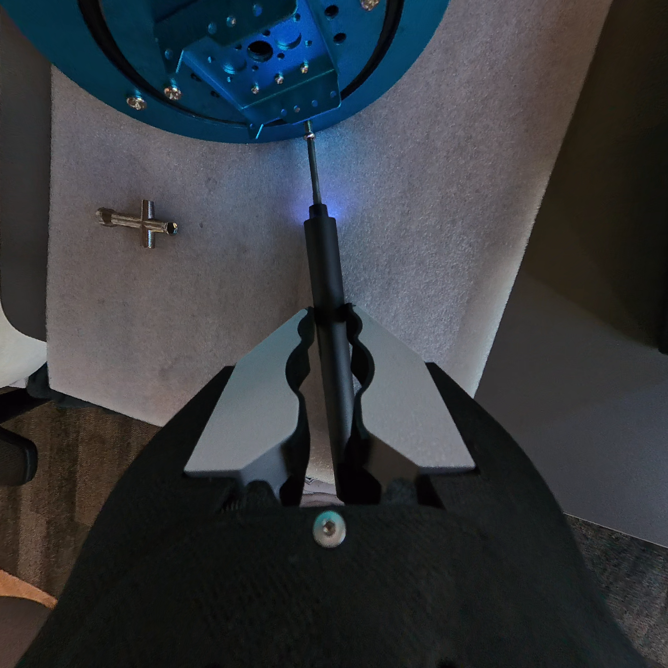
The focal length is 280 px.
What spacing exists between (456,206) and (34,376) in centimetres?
51.7

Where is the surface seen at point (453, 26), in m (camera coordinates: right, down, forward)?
(0.054, -0.139, 0.127)

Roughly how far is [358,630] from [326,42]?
0.144 metres

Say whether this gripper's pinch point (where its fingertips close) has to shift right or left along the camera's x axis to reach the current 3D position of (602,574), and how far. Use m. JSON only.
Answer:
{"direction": "right", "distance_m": 0.805}

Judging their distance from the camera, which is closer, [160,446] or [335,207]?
[160,446]

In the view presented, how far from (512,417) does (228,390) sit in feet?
0.484

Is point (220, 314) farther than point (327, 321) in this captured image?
Yes

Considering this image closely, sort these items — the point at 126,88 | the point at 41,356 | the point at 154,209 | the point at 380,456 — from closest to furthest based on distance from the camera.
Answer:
the point at 380,456
the point at 126,88
the point at 154,209
the point at 41,356

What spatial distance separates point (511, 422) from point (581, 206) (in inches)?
4.40

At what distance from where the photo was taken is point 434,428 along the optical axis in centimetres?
7.3

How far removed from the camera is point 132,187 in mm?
167

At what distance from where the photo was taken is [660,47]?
11.7 cm

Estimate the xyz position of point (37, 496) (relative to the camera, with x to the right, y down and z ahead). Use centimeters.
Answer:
(-130.8, 71.8, 123.7)

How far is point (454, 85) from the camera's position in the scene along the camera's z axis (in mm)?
130

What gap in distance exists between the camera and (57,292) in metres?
0.189

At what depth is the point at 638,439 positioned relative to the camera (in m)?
0.143

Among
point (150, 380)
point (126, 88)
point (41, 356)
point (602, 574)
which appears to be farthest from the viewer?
point (602, 574)

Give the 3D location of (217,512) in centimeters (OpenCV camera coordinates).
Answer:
(-2.3, 3.6, 5.6)

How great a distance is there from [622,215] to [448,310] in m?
0.086

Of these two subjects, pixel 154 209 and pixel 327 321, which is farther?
pixel 154 209

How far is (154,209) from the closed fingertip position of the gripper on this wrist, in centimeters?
12.2

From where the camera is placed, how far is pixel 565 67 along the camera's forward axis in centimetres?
12.2

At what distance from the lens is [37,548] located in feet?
4.246

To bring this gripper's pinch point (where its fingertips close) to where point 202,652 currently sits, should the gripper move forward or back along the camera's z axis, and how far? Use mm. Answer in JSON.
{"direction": "back", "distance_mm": 115}

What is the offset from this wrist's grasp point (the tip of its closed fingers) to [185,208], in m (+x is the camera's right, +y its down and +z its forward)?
(-0.085, -0.060, 0.010)

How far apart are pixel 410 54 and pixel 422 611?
0.526 ft

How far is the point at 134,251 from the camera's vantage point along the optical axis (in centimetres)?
17.4
